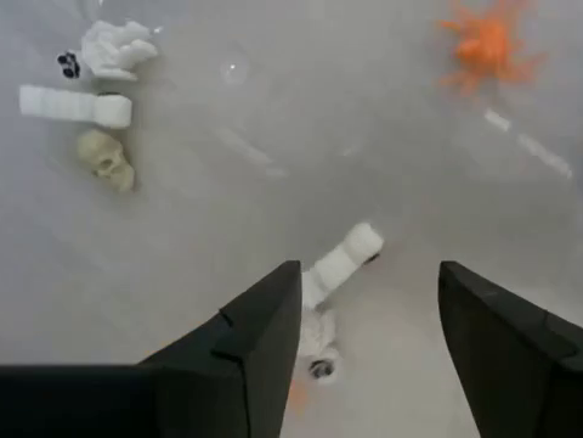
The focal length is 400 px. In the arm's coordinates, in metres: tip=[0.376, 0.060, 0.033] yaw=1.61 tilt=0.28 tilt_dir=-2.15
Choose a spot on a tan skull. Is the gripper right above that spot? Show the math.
Tan skull: at (108, 158)
Where the gripper would land: (393, 249)
Gap right in the picture ~ -0.104 m
Gap up in the picture ~ 0.032 m
Picture right, in the arm's axes = (cos(yaw), sin(yaw)) = (cos(1.61), sin(1.61)) = (-0.039, 0.999)
Picture up, in the arm's axes = (-sin(yaw), cos(yaw)) = (-0.999, -0.039)
Move = gap right * picture right + gap up * picture up = -0.104 * (-0.039, 0.999) + 0.032 * (-0.999, -0.039) = (-0.028, -0.105) m
New position = tip + move = (0.376, 0.060) + (-0.028, -0.105) = (0.348, -0.045) m
Distance to move = sqrt((-0.028)**2 + (-0.105)**2) = 0.109 m
Lined up (within 0.02 m)? 0.109 >= 0.02, so no
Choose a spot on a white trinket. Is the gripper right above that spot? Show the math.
White trinket: at (343, 260)
Where the gripper would land: (393, 249)
Gap right in the picture ~ -0.018 m
Gap up in the picture ~ -0.005 m
Picture right, in the arm's axes = (cos(yaw), sin(yaw)) = (cos(1.61), sin(1.61)) = (-0.039, 0.999)
Picture up, in the arm's axes = (-sin(yaw), cos(yaw)) = (-0.999, -0.039)
Move = gap right * picture right + gap up * picture up = -0.018 * (-0.039, 0.999) + (-0.005) * (-0.999, -0.039) = (0.006, -0.018) m
New position = tip + move = (0.376, 0.060) + (0.006, -0.018) = (0.382, 0.042) m
Distance to move = sqrt(0.006**2 + (-0.018)**2) = 0.019 m
Lined up (within 0.02 m)? 0.019 < 0.02, so yes
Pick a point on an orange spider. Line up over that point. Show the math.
Orange spider: at (487, 44)
Where the gripper would land: (393, 249)
Gap right in the picture ~ 0.029 m
Gap up in the picture ~ 0.069 m
Picture right, in the arm's axes = (cos(yaw), sin(yaw)) = (cos(1.61), sin(1.61)) = (-0.039, 0.999)
Picture up, in the arm's axes = (-sin(yaw), cos(yaw)) = (-0.999, -0.039)
Move = gap right * picture right + gap up * picture up = 0.029 * (-0.039, 0.999) + 0.069 * (-0.999, -0.039) = (-0.070, 0.026) m
New position = tip + move = (0.376, 0.060) + (-0.070, 0.026) = (0.306, 0.086) m
Distance to move = sqrt((-0.070)**2 + 0.026**2) = 0.075 m
Lined up already (within 0.02 m)? 0.075 >= 0.02, so no
